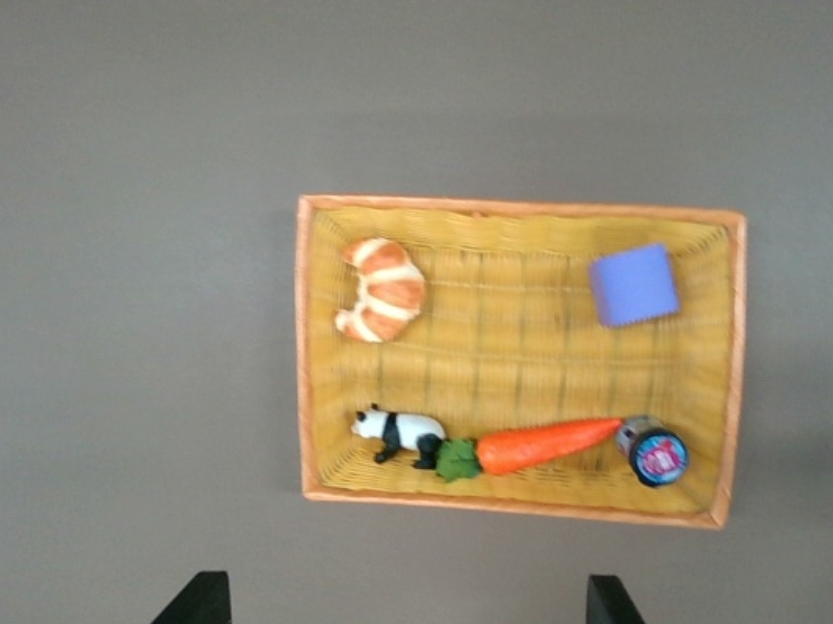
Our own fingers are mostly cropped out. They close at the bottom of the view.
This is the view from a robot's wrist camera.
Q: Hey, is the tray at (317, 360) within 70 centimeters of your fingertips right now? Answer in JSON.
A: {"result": true}
